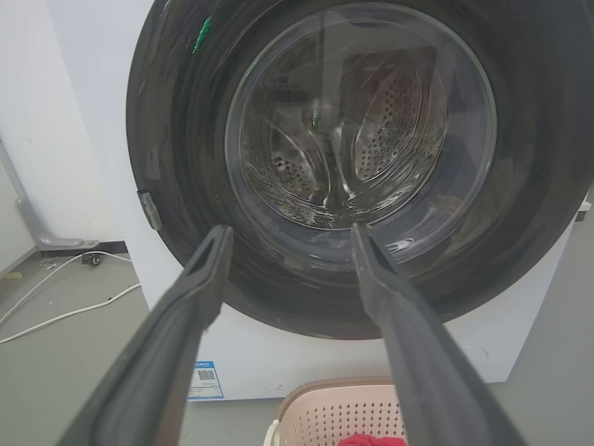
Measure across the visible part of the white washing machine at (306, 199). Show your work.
Physical size ≈ 54.5 cm
Opposite edges: (111, 199), (581, 199)
Apparent size = 581 - 111 = 470 px
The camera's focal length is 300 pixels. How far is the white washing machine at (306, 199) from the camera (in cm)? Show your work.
Distance = focal length · physical size / apparent size = 300 · 54.5 / 470 = 34.8 cm
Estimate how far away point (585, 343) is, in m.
0.645
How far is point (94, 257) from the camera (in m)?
1.066
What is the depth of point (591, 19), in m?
0.242
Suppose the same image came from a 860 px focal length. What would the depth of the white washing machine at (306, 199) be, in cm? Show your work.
Distance = focal length · physical size / apparent size = 860 · 54.5 / 470 = 99.7 cm
